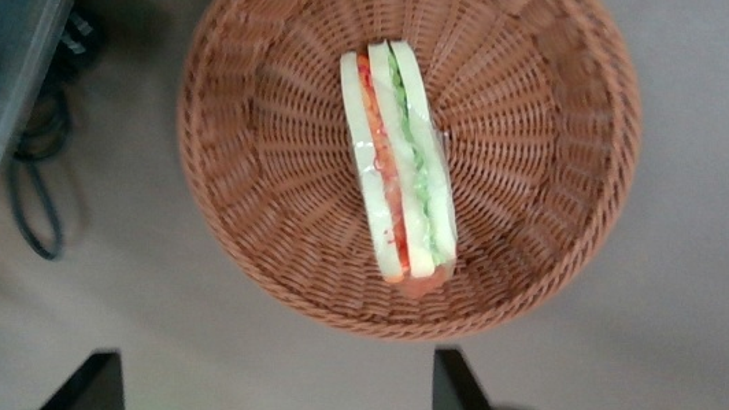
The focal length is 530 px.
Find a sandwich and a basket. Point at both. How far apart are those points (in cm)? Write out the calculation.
Sandwich: at (400, 162), depth: about 31.6 cm
Basket: at (554, 52), depth: about 33.9 cm
Difference in the image plane: about 12.3 cm
Depth difference = 33.9 - 31.6 = 2.3 cm
Total distance = sqrt(difference in the image plane^2 + depth difference^2) = sqrt(12.3^2 + 2.3^2) = 12.5 cm
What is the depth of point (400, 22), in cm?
35.7
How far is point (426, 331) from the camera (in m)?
0.384
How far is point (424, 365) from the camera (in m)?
0.472
